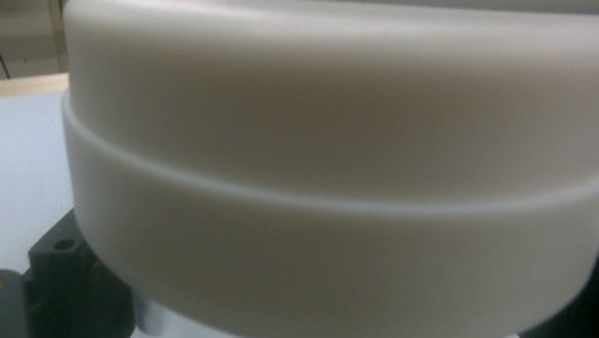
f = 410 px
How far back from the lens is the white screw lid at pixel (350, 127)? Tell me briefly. About 1.8 inches.
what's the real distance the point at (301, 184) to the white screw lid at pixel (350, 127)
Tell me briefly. It comes to 0.4 inches.
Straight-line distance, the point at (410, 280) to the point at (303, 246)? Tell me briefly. Roughly 0.5 inches in a straight line.
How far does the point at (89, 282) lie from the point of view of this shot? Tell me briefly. Looks like 2.7 inches.
